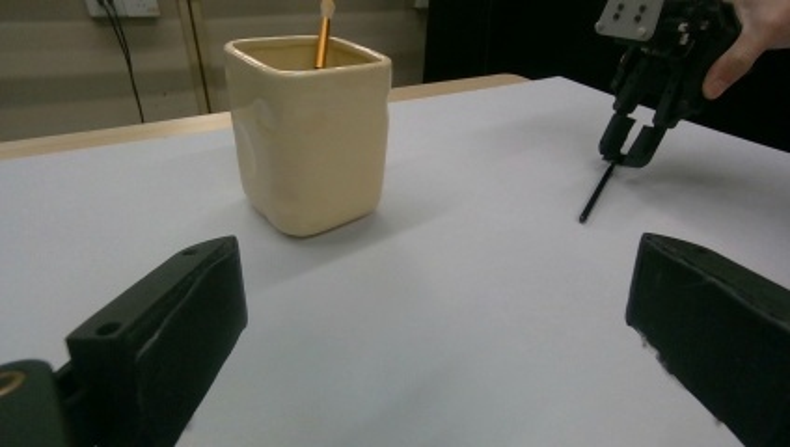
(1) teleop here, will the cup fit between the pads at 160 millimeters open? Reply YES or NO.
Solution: YES
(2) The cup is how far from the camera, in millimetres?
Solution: 218
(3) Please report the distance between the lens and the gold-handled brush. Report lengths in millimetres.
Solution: 275
